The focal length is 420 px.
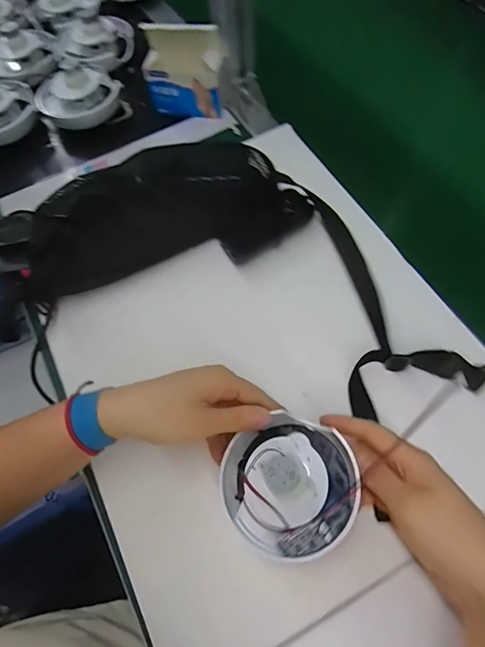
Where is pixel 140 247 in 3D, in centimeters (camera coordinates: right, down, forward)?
(-11.3, -8.4, 45.8)

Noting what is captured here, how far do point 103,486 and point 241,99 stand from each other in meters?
0.51

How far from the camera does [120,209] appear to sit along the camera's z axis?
439mm

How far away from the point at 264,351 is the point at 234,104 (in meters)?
0.35

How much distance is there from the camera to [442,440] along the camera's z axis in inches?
14.46

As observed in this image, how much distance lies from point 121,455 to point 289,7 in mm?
604

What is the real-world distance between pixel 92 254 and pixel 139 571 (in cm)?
32.9

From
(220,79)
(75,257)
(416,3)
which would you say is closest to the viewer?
(75,257)

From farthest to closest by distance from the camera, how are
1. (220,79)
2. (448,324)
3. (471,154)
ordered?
(471,154) > (220,79) > (448,324)

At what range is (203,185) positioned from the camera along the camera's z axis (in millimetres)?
461

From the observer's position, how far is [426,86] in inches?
27.74

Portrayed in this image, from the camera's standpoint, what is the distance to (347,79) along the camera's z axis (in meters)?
0.67

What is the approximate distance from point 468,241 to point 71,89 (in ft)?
2.38

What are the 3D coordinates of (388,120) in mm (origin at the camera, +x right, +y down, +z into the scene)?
(257, -357, 731)

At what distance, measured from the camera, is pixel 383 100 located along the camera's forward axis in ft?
2.33

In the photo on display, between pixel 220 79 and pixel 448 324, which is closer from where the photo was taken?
pixel 448 324

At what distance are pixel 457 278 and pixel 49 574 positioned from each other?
2.709ft

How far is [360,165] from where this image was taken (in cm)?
76.5

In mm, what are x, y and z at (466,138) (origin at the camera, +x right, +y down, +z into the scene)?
(401, -331, 743)

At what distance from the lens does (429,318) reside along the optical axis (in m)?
0.41

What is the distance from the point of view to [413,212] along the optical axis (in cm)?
81.2

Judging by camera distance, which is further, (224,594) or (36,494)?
(224,594)

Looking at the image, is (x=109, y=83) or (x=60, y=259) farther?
(x=109, y=83)
